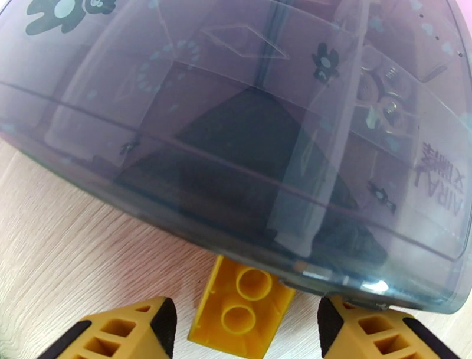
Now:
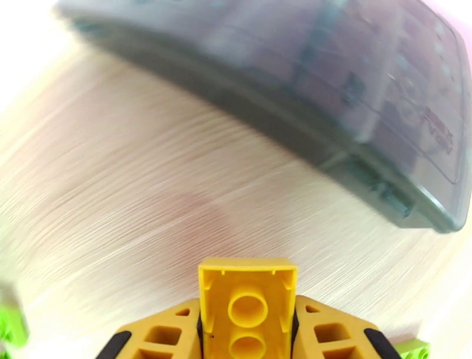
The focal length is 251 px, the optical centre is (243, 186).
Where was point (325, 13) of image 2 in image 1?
[223, 6]
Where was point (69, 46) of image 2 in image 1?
out of view
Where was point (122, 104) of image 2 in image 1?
[37, 185]
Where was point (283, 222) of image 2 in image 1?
hidden
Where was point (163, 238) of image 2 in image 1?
hidden
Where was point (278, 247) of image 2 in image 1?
hidden
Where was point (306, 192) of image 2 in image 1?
hidden
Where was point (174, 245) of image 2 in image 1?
hidden
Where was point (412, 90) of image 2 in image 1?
[398, 120]
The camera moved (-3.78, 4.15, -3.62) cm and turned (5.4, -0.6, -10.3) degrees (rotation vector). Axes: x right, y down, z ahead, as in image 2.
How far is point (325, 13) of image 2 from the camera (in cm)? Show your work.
In image 1: (223, 6)
Lens distortion: too large to triangulate
Depth ~ 9.6 cm
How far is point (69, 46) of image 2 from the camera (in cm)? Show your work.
In image 1: out of view, so can't triangulate
Depth ~ 14.9 cm
